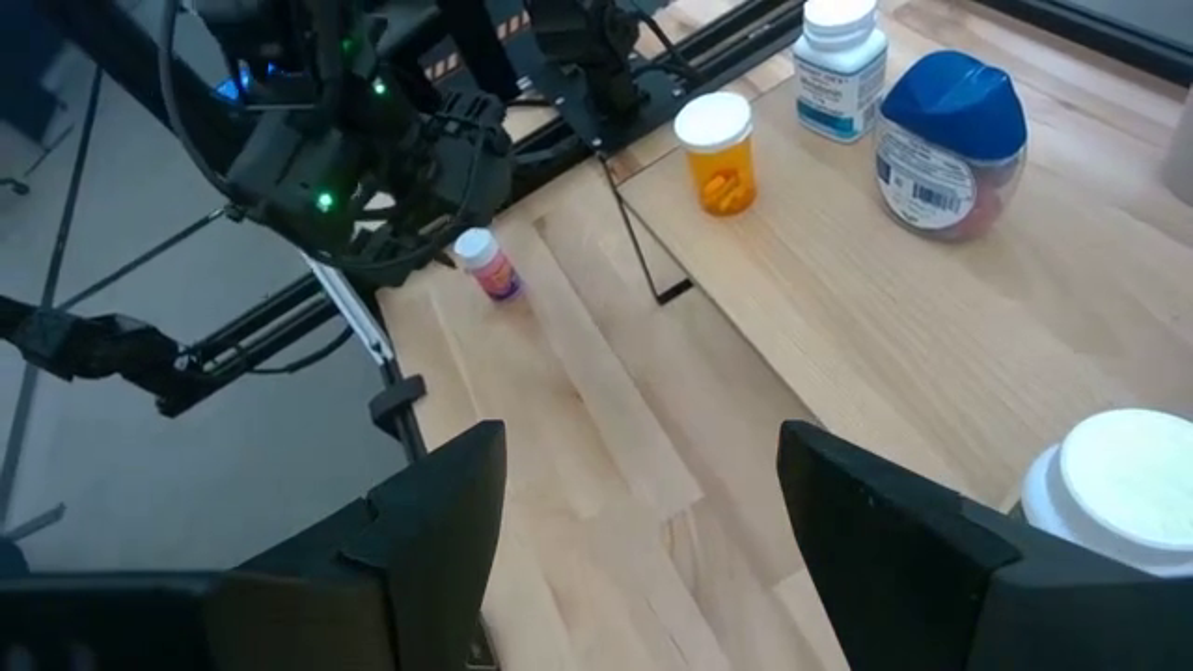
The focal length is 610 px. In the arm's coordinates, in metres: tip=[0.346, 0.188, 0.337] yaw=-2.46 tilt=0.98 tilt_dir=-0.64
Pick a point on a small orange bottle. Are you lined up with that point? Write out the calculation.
Small orange bottle: pixel (714, 120)
Spot straight below the gripper: (798, 651)
Offset right in the picture ≈ 0.014 m, after correcting for the viewing angle (in raw pixels, the point is left of the landing spot)
Offset up in the picture ≈ 0.257 m
Picture right, in the arm's axes = (cos(yaw), sin(yaw)) = (cos(-2.46), sin(-2.46)) = (-0.777, -0.630)
Picture up, in the arm's axes = (-sin(yaw), cos(yaw)) = (0.630, -0.777)
Move = offset right * picture right + offset up * picture up = 0.014 * (-0.777, -0.630) + 0.257 * (0.630, -0.777) = (0.151, -0.209) m
New position = tip + move = (0.346, 0.188) + (0.151, -0.209) = (0.497, -0.021) m
Length of the move = sqrt(0.151^2 + (-0.209)^2) = 0.258 m
Lined up (within 0.02 m)? 0.258 >= 0.02, so no
